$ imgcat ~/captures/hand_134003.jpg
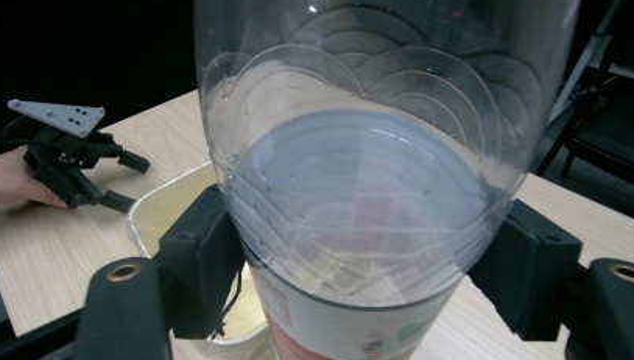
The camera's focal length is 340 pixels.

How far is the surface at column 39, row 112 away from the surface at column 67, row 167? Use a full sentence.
The distance of the surface at column 39, row 112 from the surface at column 67, row 167 is about 7.4 cm.

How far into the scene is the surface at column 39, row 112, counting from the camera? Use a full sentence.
The picture puts the surface at column 39, row 112 at a depth of 36.3 cm.

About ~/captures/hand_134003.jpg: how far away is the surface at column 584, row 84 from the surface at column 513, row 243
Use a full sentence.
The distance separating the surface at column 513, row 243 and the surface at column 584, row 84 is roughly 222.6 cm.

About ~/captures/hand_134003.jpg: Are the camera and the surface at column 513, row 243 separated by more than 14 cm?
No.

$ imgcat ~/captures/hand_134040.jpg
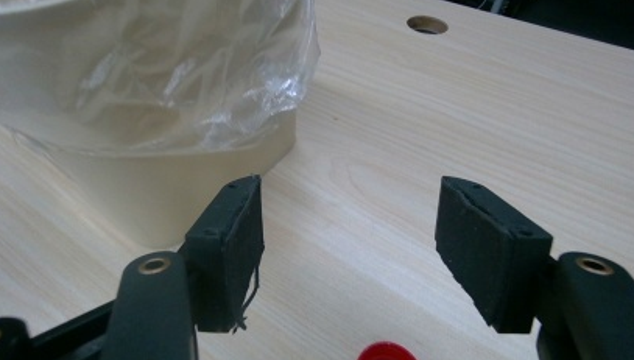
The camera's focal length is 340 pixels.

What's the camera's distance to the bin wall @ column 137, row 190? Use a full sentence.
The z-distance from the camera to the bin wall @ column 137, row 190 is 16.4 cm.

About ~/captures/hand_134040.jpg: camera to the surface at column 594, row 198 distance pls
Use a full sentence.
The distance between the camera and the surface at column 594, row 198 comes out to 23.8 cm.

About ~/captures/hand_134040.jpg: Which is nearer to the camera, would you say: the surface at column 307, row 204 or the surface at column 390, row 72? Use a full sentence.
Between the surface at column 307, row 204 and the surface at column 390, row 72, the one more in the foreground is the surface at column 307, row 204.

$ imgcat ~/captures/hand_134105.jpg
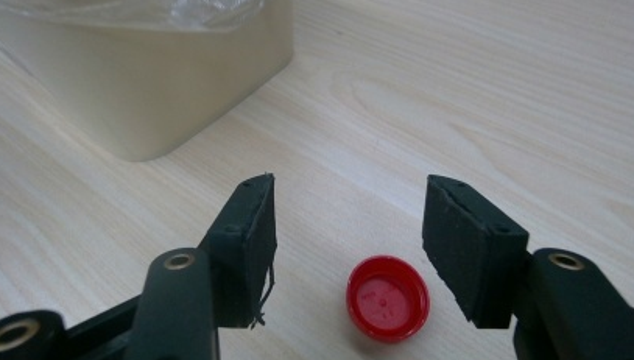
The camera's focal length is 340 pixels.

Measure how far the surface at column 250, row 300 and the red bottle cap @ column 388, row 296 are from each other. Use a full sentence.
The 3D distance between the surface at column 250, row 300 and the red bottle cap @ column 388, row 296 comes to 8.7 cm.

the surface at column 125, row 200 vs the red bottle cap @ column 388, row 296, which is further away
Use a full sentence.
Between the surface at column 125, row 200 and the red bottle cap @ column 388, row 296, the greater distance from the camera belongs to the surface at column 125, row 200.

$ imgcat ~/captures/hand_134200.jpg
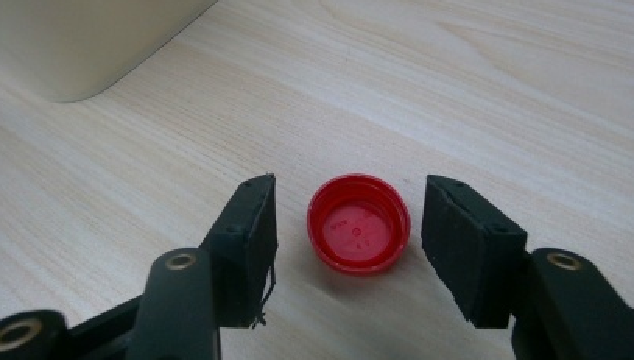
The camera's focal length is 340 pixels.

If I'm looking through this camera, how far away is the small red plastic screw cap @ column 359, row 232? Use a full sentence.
In this image, the depth of the small red plastic screw cap @ column 359, row 232 is roughly 11.5 cm.

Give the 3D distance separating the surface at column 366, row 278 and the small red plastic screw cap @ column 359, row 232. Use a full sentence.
Going straight from the surface at column 366, row 278 to the small red plastic screw cap @ column 359, row 232 covers 1.5 cm.

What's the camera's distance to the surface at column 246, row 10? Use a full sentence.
Looking through the camera, the surface at column 246, row 10 is about 18.2 cm away.

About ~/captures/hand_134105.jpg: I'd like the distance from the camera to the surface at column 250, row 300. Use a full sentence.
The surface at column 250, row 300 is at a depth of 7.2 cm.

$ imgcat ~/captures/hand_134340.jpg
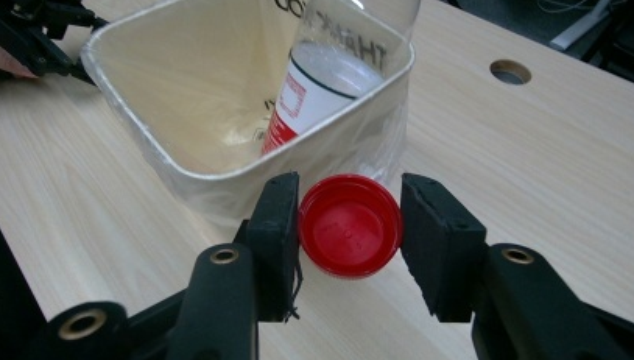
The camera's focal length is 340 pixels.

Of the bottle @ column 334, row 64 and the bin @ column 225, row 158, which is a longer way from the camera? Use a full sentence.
Of the bottle @ column 334, row 64 and the bin @ column 225, row 158, the one with the larger depth is the bin.

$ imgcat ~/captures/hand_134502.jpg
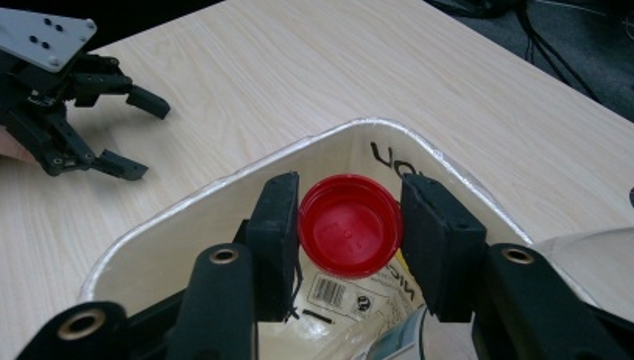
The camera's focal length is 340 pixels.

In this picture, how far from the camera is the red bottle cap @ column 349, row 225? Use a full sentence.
The distance from the camera to the red bottle cap @ column 349, row 225 is 9.7 cm.

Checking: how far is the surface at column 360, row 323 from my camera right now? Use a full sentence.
The camera is separated from the surface at column 360, row 323 by 24.9 cm.

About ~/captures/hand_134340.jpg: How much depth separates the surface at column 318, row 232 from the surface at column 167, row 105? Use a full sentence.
Relative to the camera, the surface at column 167, row 105 is deeper than the surface at column 318, row 232 by 16.5 cm.

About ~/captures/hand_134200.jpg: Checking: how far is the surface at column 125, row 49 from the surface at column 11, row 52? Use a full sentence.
The 3D distance between the surface at column 125, row 49 and the surface at column 11, row 52 comes to 4.1 cm.

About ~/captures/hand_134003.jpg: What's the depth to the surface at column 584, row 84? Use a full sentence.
The camera sees the surface at column 584, row 84 at a depth of 175.3 cm.

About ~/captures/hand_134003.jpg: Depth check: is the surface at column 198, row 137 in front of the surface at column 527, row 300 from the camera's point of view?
No.

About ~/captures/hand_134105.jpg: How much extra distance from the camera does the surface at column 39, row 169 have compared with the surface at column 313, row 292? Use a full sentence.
From the camera, the surface at column 39, row 169 is more distant than the surface at column 313, row 292 by 3.8 cm.

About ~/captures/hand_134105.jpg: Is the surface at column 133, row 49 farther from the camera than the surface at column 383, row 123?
No.

